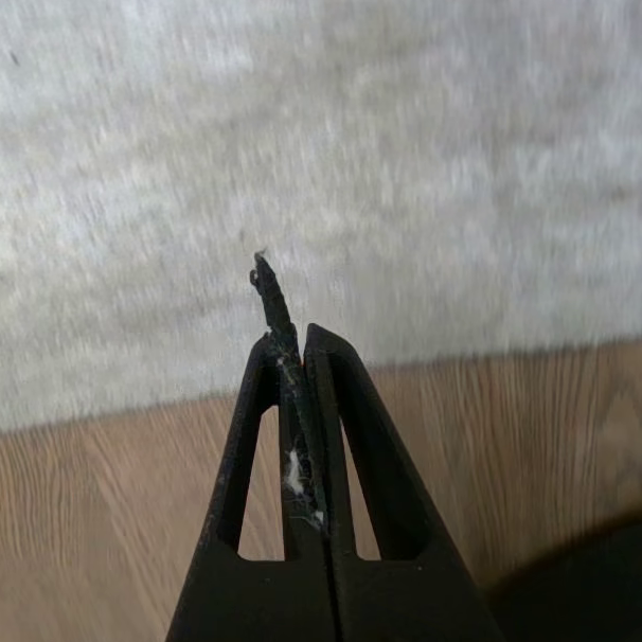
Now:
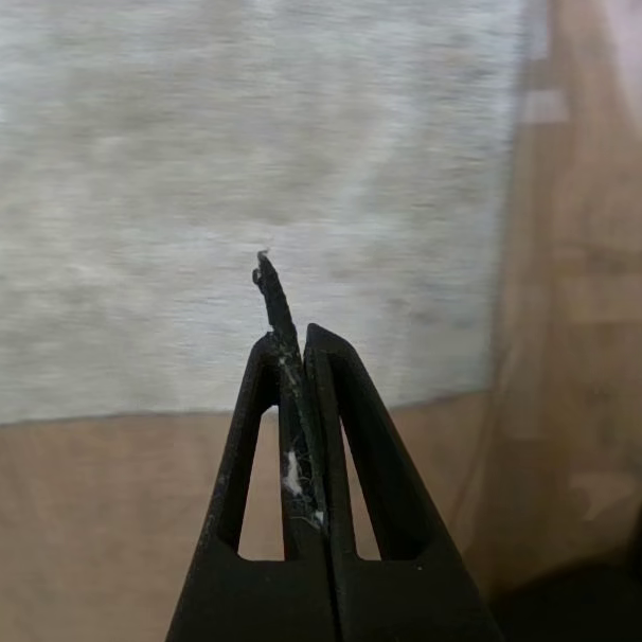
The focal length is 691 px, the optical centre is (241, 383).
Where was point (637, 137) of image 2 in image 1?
out of view
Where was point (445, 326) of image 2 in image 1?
out of view
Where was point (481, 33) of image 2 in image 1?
out of view
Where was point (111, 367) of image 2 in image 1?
[364, 317]
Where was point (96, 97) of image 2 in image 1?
[361, 28]
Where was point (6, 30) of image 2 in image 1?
out of view
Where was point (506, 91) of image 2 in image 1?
out of view
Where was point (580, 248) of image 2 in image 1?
out of view
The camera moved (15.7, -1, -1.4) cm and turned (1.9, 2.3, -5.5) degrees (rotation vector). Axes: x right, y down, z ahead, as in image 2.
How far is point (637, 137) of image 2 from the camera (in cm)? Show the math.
Same point in image 1: out of view, so can't triangulate
Depth ≈ 42.6 cm
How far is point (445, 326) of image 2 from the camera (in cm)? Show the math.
Same point in image 1: out of view, so can't triangulate
Depth ≈ 45.4 cm
